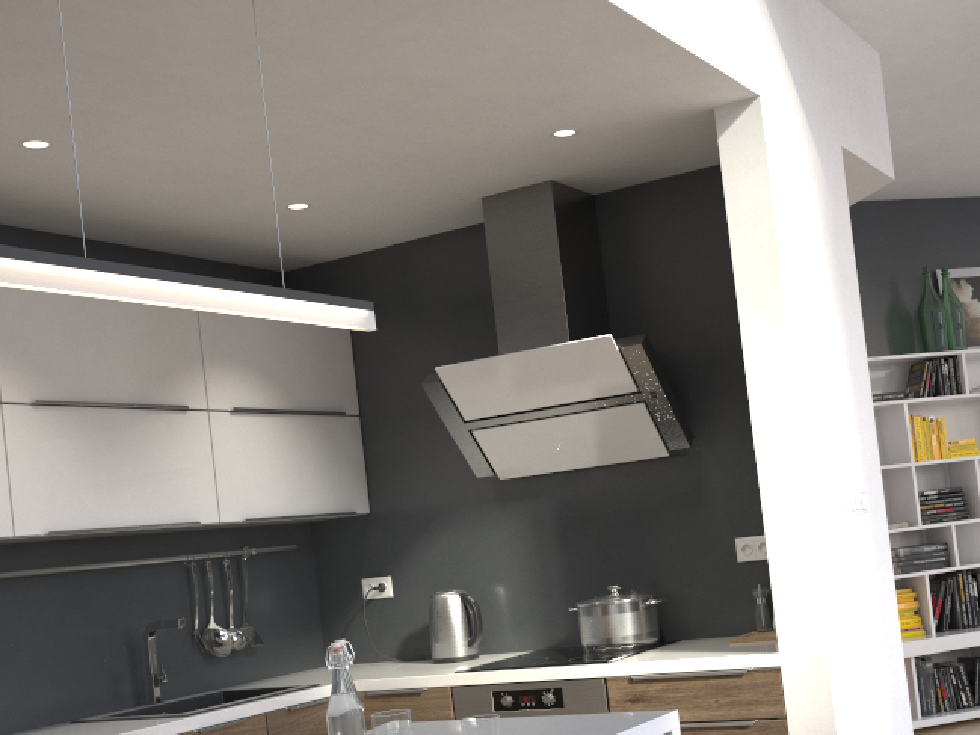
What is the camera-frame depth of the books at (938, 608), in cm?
752.6
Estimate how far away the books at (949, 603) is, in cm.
756.2
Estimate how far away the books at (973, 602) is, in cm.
758.5
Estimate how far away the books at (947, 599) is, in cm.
754.7
